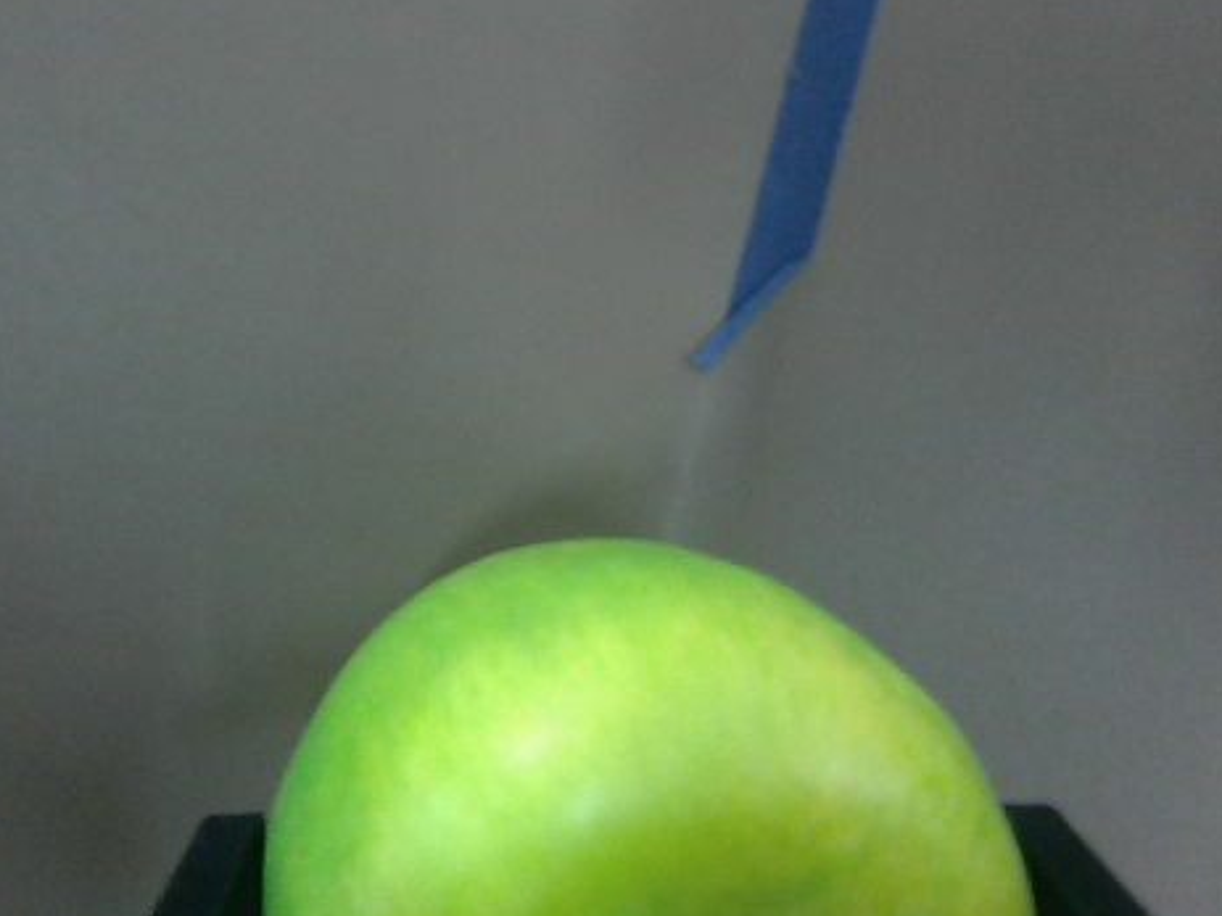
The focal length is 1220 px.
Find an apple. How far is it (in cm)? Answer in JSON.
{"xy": [611, 790], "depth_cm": 11.0}
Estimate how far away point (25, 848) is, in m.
0.163
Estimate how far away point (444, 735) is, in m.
0.114
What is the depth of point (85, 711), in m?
0.163
